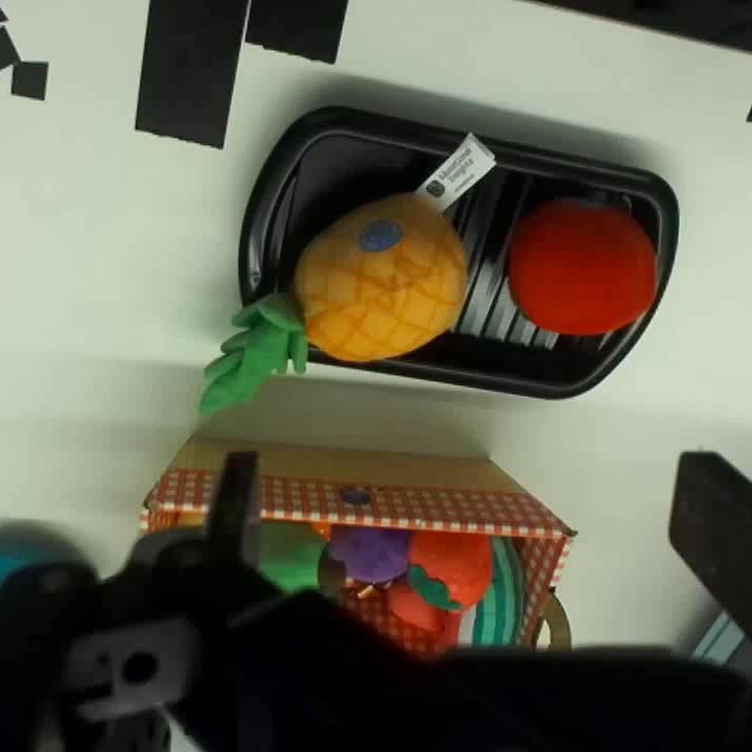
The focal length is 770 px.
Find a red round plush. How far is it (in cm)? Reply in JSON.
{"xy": [582, 269], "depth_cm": 41.2}
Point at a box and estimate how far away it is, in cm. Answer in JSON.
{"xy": [416, 507], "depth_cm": 47.6}
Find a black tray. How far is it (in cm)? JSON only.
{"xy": [553, 386], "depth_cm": 50.1}
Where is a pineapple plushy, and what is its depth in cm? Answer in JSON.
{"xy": [385, 277], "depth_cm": 40.5}
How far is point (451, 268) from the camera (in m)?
0.413
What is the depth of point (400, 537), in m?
0.506
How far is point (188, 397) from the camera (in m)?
0.530
